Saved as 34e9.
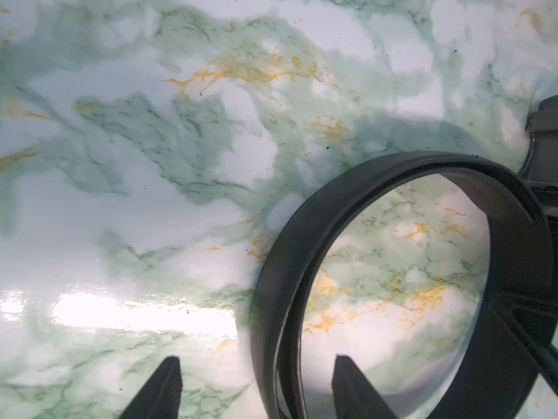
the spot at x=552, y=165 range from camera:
21.4 centimetres
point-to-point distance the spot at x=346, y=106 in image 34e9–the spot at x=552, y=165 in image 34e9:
15.5 centimetres
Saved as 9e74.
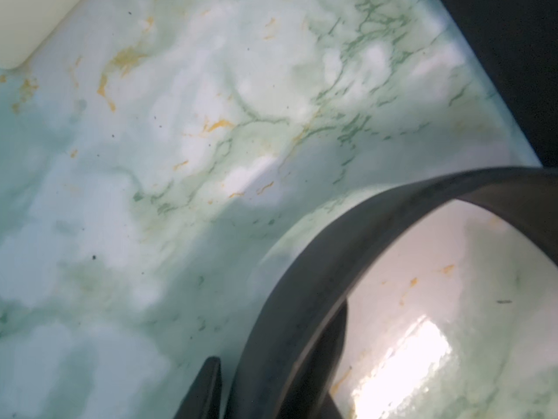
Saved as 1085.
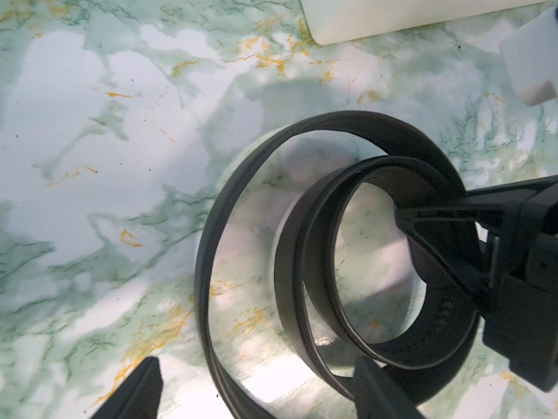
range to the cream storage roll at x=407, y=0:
19.0 centimetres
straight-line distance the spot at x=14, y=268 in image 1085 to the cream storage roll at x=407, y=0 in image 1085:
25.9 centimetres
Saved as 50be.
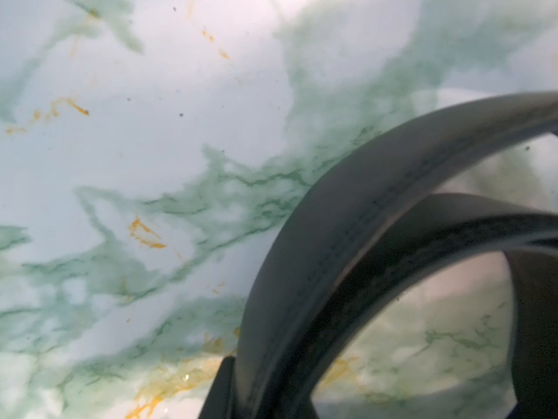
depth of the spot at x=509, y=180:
10.8 centimetres
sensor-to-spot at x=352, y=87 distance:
9.0 centimetres
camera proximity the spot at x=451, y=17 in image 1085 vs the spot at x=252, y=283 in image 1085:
The spot at x=252, y=283 in image 1085
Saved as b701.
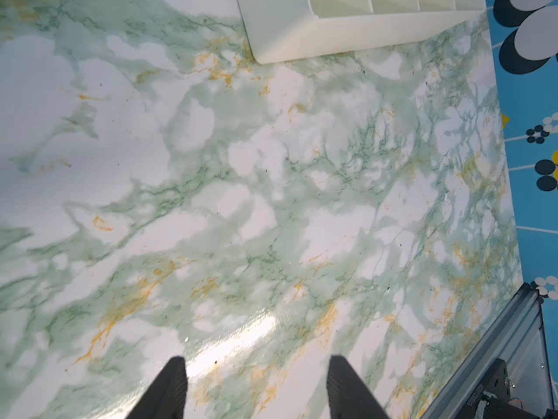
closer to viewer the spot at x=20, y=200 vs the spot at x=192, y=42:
The spot at x=20, y=200
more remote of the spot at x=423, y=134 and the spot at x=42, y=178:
The spot at x=423, y=134
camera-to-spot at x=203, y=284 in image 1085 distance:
14.8 centimetres
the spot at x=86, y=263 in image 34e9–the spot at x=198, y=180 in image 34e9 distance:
6.1 centimetres
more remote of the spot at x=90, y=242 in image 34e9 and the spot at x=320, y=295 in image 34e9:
The spot at x=320, y=295 in image 34e9
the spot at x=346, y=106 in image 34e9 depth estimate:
16.5 centimetres
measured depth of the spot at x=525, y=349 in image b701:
59.2 centimetres
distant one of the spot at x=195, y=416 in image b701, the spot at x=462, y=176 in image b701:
The spot at x=462, y=176 in image b701
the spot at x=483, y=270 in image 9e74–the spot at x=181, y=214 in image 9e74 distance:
10.4 centimetres
